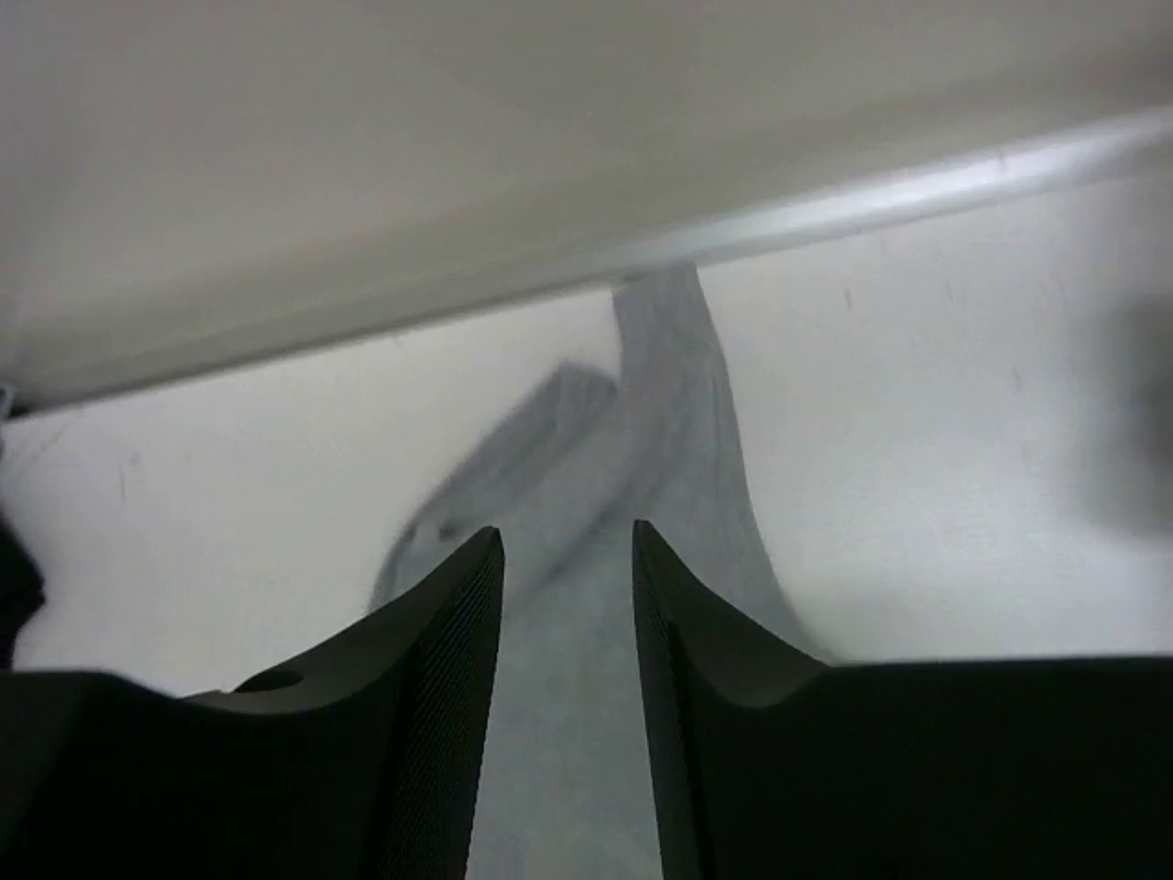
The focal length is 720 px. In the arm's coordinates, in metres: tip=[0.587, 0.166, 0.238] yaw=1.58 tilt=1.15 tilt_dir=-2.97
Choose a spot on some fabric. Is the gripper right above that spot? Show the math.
Fabric: pixel (600, 453)
Going straight down, the gripper lands at: (736, 586)
Error right in the image ≈ -0.064 m
Error up in the image ≈ 0.070 m
Image right, in the arm's axes = (cos(yaw), sin(yaw)) = (cos(1.58), sin(1.58)) = (-0.009, 1.000)
Image up, in the arm's axes = (-sin(yaw), cos(yaw)) = (-1.000, -0.009)
Move = error right * image right + error up * image up = -0.064 * (-0.009, 1.000) + 0.070 * (-1.000, -0.009) = (-0.069, -0.065) m
Goal = tip + move = (0.587, 0.166) + (-0.069, -0.065) = (0.518, 0.101) m
Length of the move = sqrt((-0.069)^2 + (-0.065)^2) = 0.095 m
Lined up (within 0.02 m)? 0.095 >= 0.02, so no
